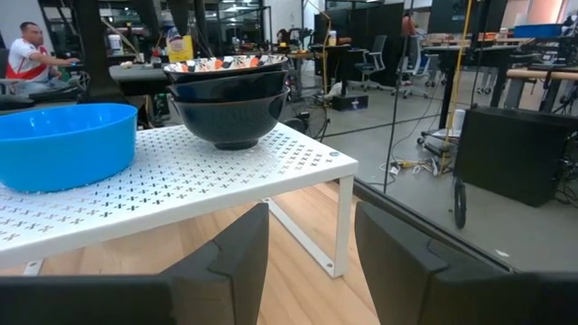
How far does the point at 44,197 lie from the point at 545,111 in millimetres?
2684

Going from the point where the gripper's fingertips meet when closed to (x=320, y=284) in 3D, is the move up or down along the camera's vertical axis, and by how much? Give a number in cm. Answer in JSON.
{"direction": "down", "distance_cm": 10.9}

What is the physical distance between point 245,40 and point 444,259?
16.885 feet

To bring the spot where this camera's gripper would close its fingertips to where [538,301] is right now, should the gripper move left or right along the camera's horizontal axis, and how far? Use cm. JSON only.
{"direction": "right", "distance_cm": 2.3}

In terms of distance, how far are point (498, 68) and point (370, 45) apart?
7.260 ft

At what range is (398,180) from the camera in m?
2.16

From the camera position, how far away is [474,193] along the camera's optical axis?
6.397ft

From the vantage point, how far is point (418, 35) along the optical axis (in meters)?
3.44

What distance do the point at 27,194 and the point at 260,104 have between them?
19.6 cm

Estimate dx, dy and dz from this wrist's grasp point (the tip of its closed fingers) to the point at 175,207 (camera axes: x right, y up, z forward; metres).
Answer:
(-0.087, -0.011, 0.092)

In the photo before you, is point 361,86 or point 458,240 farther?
point 361,86

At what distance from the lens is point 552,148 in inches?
64.56

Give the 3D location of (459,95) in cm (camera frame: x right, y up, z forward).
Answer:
(150.8, 59.9, 253.9)

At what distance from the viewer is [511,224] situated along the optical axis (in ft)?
5.33

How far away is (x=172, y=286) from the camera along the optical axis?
0.112 ft

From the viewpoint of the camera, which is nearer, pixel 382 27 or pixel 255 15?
pixel 382 27

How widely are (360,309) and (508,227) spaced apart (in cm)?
177.1

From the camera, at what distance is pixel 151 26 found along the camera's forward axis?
1.177 ft

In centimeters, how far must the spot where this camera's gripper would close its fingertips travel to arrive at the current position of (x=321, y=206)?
35.8

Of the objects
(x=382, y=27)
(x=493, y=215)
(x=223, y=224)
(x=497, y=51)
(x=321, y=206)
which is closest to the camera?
(x=223, y=224)

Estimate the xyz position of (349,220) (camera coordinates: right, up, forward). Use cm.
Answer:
(6.0, -5.5, 28.4)

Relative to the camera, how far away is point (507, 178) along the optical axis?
6.075 feet

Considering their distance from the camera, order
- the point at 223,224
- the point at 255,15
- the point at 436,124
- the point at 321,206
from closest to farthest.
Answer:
the point at 223,224
the point at 321,206
the point at 436,124
the point at 255,15

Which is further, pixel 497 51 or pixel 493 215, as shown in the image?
pixel 497 51

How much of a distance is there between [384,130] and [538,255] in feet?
6.17

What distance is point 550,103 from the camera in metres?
2.00

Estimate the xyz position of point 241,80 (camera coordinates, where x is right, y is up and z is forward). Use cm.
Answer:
(-3.8, 6.9, 24.5)
